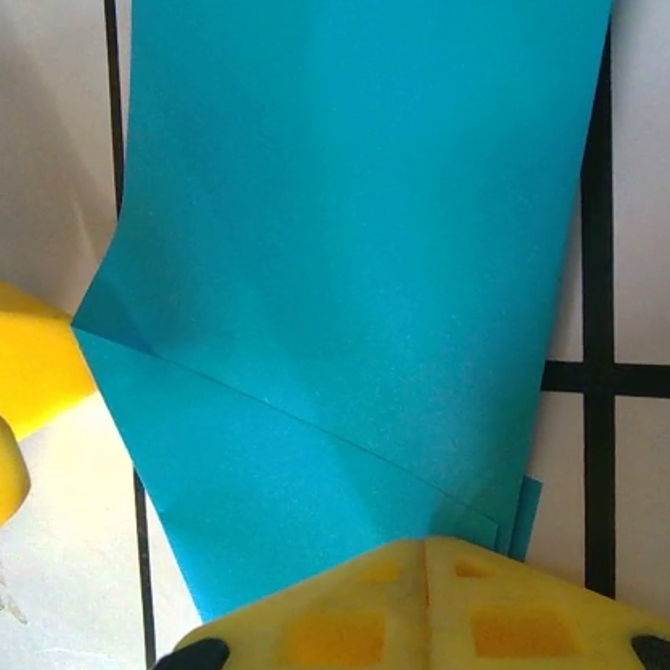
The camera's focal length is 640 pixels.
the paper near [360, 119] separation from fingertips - 0.068 metres
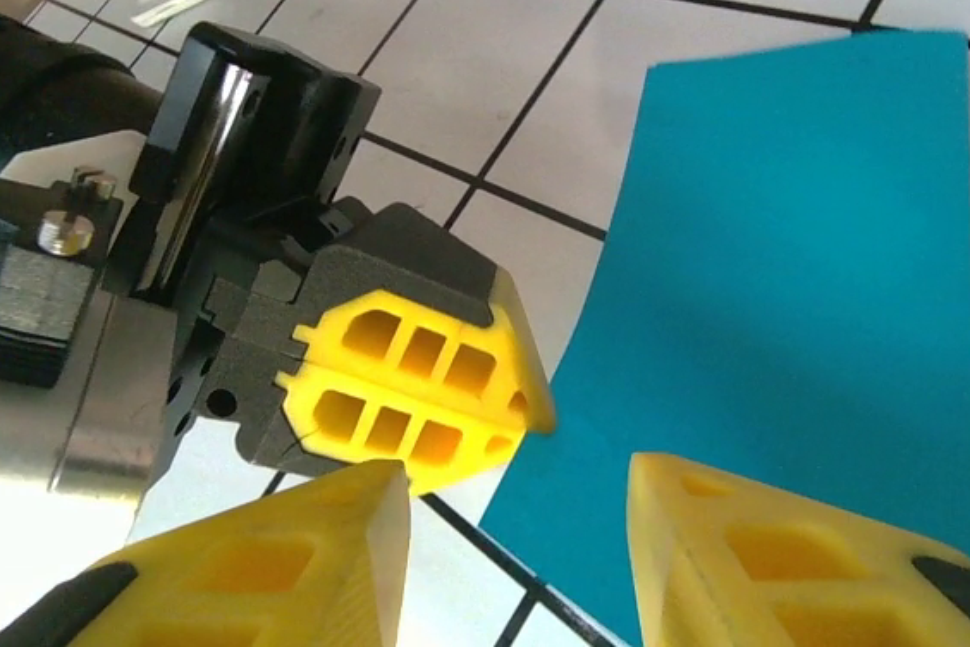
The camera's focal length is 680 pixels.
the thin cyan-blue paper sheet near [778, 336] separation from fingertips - 0.121 metres
